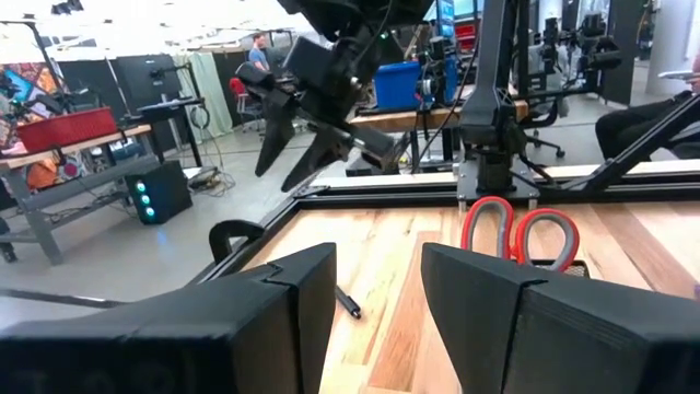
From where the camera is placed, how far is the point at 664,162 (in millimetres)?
603

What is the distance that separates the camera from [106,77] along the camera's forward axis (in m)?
3.434

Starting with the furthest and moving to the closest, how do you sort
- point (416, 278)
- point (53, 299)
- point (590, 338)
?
point (53, 299) → point (416, 278) → point (590, 338)

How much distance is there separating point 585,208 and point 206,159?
4711mm

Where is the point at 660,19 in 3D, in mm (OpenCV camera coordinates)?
(2952, -1732, 3367)

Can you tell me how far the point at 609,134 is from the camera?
6.096 ft

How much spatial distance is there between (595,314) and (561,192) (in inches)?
22.79

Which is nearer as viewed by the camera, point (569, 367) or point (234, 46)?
point (569, 367)

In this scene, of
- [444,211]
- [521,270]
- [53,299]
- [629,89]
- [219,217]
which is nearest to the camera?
[521,270]

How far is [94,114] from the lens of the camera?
2.917 meters

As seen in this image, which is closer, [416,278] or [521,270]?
[521,270]

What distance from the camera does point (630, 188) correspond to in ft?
1.710

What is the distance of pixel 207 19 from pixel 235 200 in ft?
9.012

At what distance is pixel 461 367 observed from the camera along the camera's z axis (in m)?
0.082

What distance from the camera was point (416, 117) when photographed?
5.140ft

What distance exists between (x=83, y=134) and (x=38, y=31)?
1382mm

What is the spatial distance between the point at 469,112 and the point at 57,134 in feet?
10.714

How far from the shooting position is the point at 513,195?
0.559 m

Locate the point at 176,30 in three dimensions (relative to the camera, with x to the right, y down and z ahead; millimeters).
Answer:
(-2143, -2072, 4285)

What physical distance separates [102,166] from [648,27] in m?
5.434

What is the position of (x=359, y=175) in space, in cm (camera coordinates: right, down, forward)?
(4.1, -14.1, 206.5)

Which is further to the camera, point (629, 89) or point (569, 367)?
point (629, 89)

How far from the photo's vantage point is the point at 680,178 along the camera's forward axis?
0.536 m
